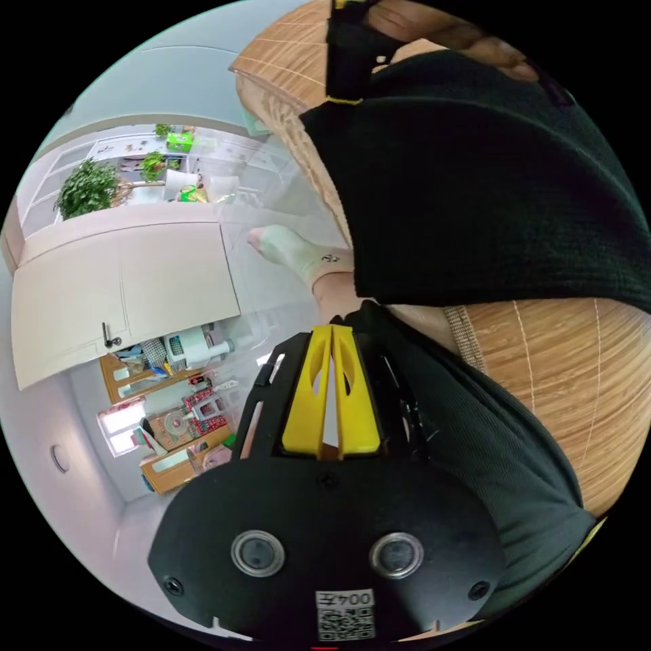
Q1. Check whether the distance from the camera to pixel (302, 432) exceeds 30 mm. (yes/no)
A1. Yes.

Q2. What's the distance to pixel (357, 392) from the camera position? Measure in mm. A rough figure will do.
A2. 80 mm.

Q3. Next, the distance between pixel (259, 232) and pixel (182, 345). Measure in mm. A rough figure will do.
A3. 1815 mm.

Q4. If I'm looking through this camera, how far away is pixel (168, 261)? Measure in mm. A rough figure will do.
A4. 1172 mm.

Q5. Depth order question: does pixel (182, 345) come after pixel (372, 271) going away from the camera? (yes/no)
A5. Yes.

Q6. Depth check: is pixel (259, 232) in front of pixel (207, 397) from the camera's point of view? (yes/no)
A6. Yes.

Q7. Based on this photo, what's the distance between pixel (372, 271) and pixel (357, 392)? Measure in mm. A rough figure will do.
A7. 102 mm.

